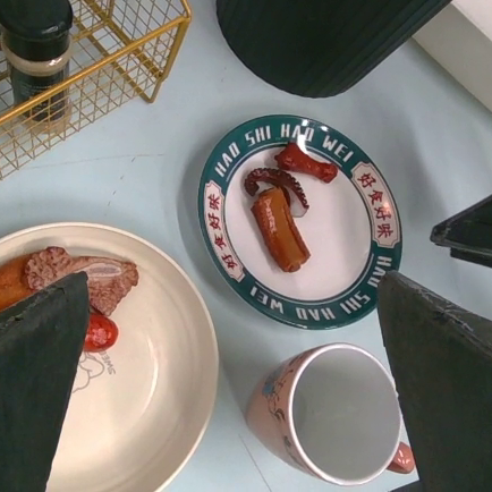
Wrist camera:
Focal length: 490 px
Query: Say whether the arm needs to shift left or right to align with the mug at (323, 415).
Result: right
Query: Must the jaws be moved left so they line up with the plate at (316, 298)? (Y/N)
Result: N
Query: How far should the end effector advance along its axis to be level with the sausage at (269, 209)? [inches]
Result: 7.7 inches
